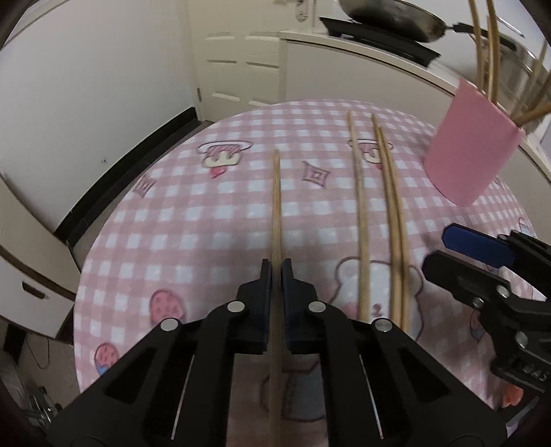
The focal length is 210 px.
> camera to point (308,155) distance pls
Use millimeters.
I'd say 189 mm.
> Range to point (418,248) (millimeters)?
Maybe 137 mm.
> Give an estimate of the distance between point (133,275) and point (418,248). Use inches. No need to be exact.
Estimated: 8 in.
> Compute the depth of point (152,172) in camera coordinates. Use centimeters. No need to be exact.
It's roughly 18 cm from the lens.
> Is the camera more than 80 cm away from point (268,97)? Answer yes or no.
yes
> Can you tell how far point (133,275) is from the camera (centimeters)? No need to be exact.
About 12 cm from the camera.
